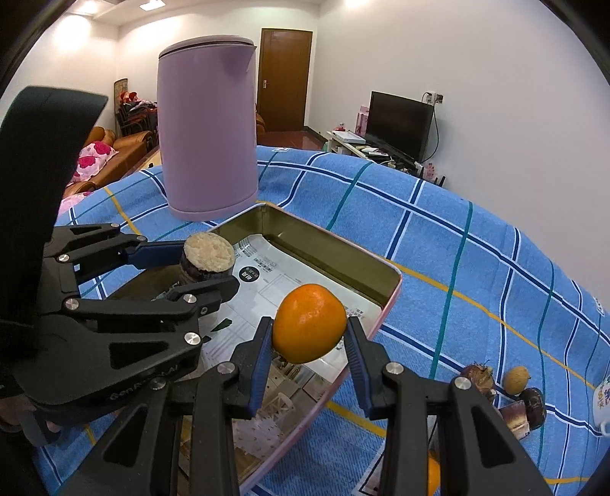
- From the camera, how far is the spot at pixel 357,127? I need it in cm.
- The depth is 205.0 cm.
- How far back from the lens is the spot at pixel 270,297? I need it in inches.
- The camera is 7.6 in from the spot at pixel 270,297.
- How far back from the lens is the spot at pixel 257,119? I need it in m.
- 2.770 m, roughly.
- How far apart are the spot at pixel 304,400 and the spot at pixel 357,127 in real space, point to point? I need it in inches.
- Just about 97.0 in.
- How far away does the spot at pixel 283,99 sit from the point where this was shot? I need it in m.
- 3.343 m from the camera.
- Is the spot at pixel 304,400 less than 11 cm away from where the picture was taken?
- no
